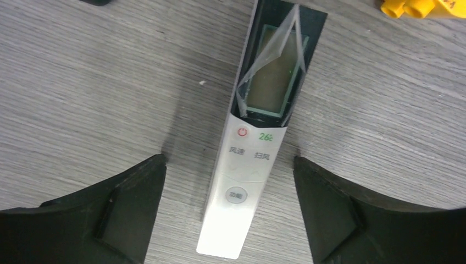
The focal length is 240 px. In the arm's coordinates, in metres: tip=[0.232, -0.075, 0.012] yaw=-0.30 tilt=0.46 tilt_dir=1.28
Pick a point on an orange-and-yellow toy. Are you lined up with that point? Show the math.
Orange-and-yellow toy: at (411, 10)
Going straight down, the gripper lands at: (227, 161)
Offset right in the image ≈ 0.076 m
Offset up in the image ≈ 0.084 m
Image right, in the arm's axes = (cos(yaw), sin(yaw)) = (cos(-0.30), sin(-0.30)) = (0.955, -0.296)
Image up, in the arm's axes = (-sin(yaw), cos(yaw)) = (0.296, 0.955)
Move = offset right × image right + offset up × image up = 0.076 × (0.955, -0.296) + 0.084 × (0.296, 0.955) = (0.097, 0.058) m
New position = tip + move = (0.232, -0.075) + (0.097, 0.058) = (0.329, -0.017) m
Length of the move = √(0.097² + 0.058²) = 0.113 m
Lined up (within 0.02 m)? 0.113 ≥ 0.02, so no
